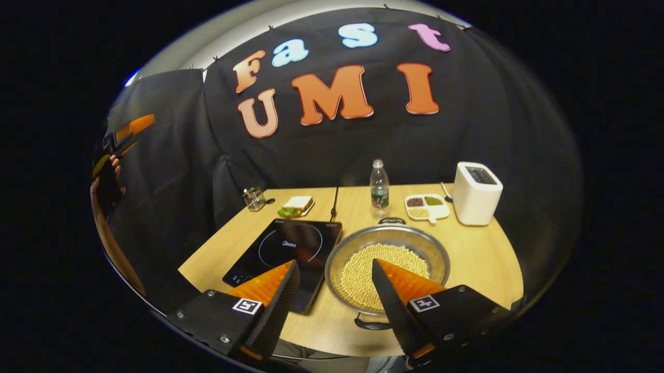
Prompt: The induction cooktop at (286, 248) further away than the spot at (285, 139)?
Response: nope

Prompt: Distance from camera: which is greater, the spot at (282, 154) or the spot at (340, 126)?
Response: spot at (282, 154)

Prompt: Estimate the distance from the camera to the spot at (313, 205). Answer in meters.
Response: 0.713

